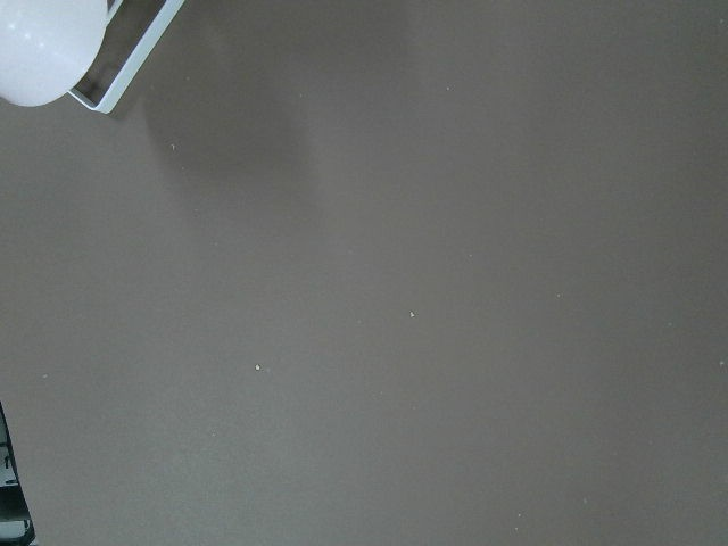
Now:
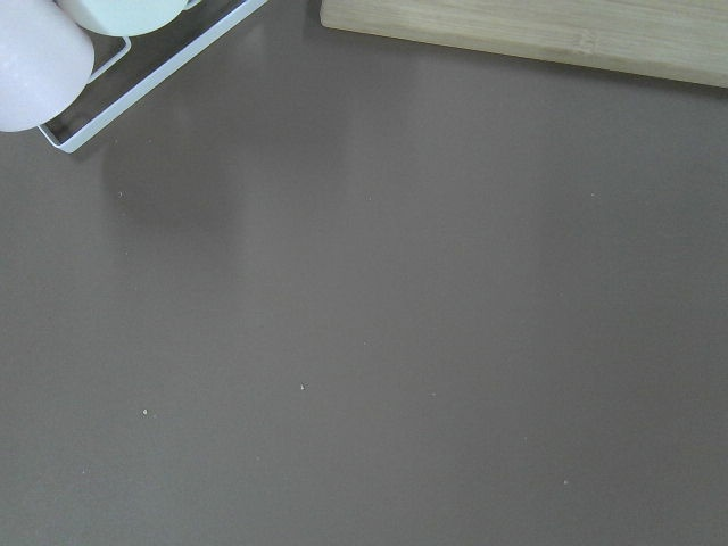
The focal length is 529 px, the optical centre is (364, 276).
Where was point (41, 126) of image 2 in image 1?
[71, 91]
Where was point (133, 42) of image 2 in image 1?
out of view
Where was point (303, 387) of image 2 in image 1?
[413, 314]
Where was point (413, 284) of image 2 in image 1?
[516, 179]
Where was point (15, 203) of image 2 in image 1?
[69, 180]
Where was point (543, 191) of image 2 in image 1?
[658, 31]
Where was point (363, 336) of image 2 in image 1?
[468, 247]
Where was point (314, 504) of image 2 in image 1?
[448, 428]
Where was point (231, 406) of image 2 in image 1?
[342, 346]
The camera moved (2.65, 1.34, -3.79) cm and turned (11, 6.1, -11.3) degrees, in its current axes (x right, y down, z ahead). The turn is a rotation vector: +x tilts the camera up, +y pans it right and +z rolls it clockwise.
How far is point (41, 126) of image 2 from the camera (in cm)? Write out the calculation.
Match in image 1: (71, 91)
Lens distortion: small
Corrected for the turn = (71, 91) rotated by (-11, -6.1, 11.3) degrees = (46, 132)
Parallax in y = 132 − 126 = 6 px, too small to triangulate
Depth ≈ 35.8 cm
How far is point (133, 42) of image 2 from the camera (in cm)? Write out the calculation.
Match in image 1: out of view, so can't triangulate
Depth ≈ 37.2 cm
